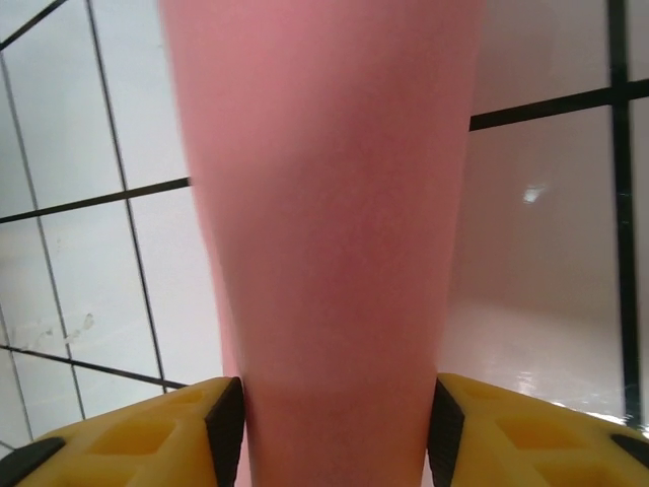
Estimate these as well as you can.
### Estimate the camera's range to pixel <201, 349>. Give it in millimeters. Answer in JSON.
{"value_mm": 190}

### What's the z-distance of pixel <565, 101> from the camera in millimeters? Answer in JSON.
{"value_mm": 97}

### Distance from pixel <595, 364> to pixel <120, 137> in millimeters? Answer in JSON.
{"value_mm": 210}

